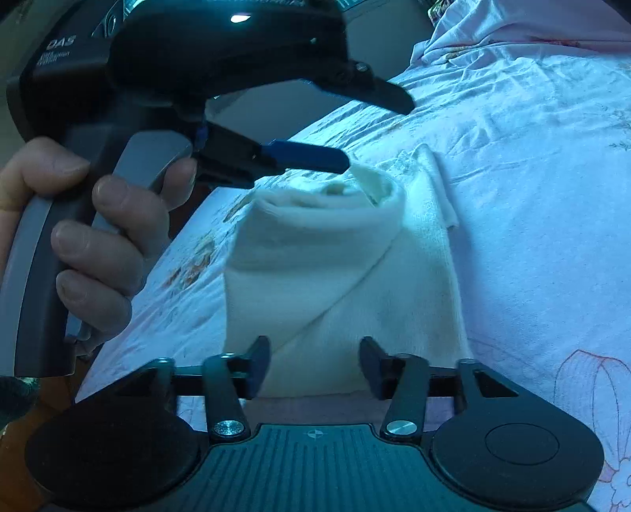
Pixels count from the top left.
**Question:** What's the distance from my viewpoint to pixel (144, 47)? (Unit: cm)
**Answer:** 7.1 centimeters

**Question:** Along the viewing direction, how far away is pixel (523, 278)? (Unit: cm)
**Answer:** 14.5 centimeters

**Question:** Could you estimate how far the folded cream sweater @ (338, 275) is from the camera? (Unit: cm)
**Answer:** 18.3 centimeters

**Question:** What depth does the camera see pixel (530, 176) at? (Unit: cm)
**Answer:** 19.1 centimeters

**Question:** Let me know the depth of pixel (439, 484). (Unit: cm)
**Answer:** 3.9 centimeters

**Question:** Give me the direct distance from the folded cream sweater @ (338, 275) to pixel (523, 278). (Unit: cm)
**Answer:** 11.7 centimeters

